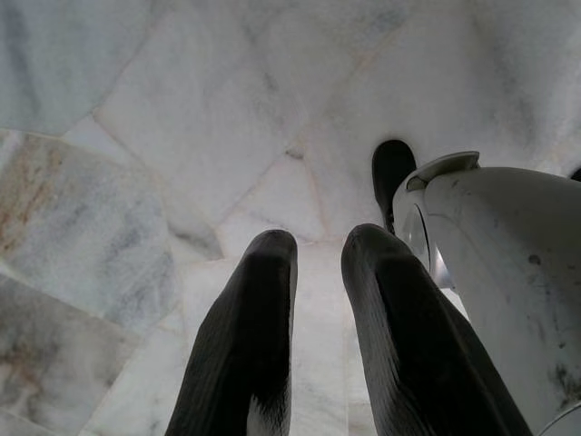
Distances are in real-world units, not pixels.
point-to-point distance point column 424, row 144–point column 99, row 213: 590 millimeters
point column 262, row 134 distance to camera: 616 millimeters
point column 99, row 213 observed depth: 691 millimeters
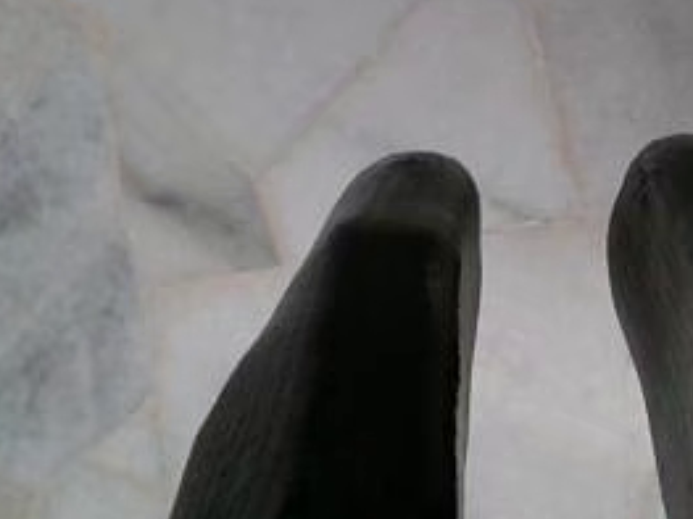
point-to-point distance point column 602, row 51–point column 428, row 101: 107 millimeters
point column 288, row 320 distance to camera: 73 millimeters
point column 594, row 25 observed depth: 592 millimeters
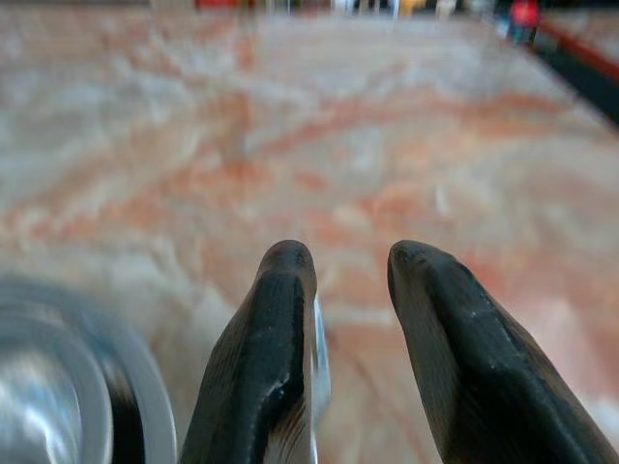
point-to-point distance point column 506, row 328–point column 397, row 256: 43 millimeters
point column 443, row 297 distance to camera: 69 millimeters
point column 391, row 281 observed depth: 115 millimeters
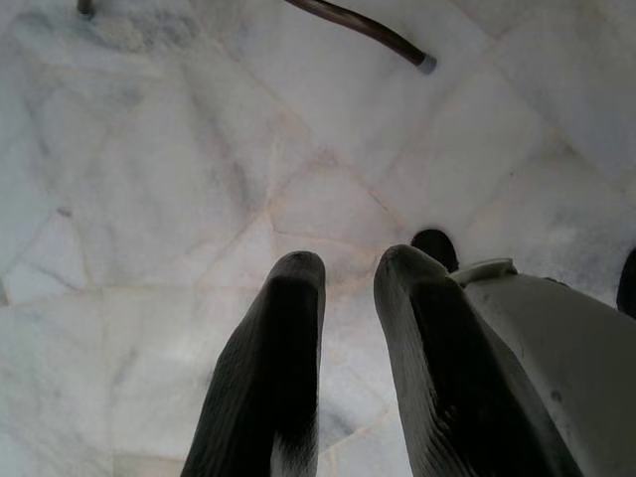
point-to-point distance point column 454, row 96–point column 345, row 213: 239 millimeters
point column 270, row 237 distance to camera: 670 millimeters
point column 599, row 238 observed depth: 577 millimeters
